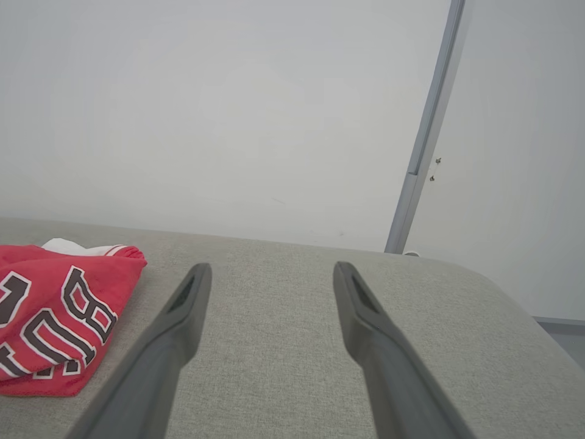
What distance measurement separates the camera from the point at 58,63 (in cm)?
49.7

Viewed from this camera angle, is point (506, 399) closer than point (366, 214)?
Yes

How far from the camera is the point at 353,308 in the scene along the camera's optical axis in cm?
8.4

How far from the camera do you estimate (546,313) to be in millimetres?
813

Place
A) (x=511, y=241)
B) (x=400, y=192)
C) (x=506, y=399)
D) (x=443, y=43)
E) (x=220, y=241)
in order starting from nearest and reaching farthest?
1. (x=506, y=399)
2. (x=220, y=241)
3. (x=443, y=43)
4. (x=400, y=192)
5. (x=511, y=241)

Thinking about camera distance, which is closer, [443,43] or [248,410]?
[248,410]

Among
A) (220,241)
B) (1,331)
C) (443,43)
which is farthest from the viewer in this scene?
(443,43)

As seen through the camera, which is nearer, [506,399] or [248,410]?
[248,410]

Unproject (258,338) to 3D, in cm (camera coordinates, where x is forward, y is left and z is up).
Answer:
(28.3, 3.2, -11.3)

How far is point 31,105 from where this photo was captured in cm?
52.2

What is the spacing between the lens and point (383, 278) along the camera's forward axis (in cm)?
42.2

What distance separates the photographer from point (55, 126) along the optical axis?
54.1cm

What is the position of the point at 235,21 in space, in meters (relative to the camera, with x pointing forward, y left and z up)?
(0.493, 0.095, 0.332)

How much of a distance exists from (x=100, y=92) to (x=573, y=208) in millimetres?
1010

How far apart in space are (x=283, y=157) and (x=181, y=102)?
0.710 ft

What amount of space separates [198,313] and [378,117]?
55.8cm

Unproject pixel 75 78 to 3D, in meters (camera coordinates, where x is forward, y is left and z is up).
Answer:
(0.509, 0.397, 0.258)

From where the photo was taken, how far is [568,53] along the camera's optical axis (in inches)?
22.42

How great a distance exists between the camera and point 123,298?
260 millimetres

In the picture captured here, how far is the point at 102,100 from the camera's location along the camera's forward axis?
0.527 meters

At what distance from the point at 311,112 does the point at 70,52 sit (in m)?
0.446

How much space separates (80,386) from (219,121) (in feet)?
1.533

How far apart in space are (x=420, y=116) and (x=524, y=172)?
0.281 m
